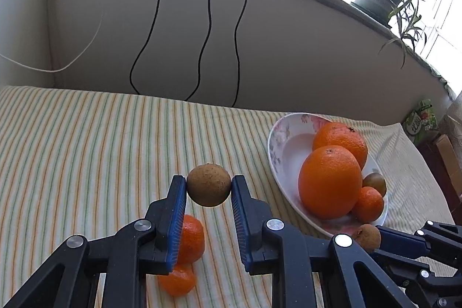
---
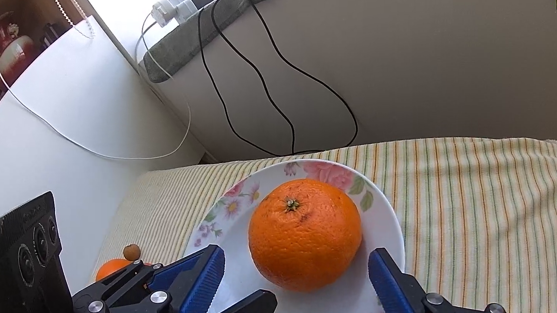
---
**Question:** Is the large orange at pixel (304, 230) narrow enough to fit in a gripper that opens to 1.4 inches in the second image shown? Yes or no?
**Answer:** no

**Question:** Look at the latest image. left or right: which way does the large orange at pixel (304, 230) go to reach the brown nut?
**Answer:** left

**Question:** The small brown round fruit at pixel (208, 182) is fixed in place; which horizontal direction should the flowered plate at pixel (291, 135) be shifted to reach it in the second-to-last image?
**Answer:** left

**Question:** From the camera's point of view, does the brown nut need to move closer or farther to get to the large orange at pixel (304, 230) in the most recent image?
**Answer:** closer

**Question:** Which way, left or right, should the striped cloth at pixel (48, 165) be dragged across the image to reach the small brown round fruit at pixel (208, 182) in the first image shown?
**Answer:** right

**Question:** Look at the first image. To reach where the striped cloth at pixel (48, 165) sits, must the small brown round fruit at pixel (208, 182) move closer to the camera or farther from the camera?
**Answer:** farther

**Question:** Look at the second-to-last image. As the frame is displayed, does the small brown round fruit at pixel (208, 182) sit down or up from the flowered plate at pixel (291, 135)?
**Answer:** down

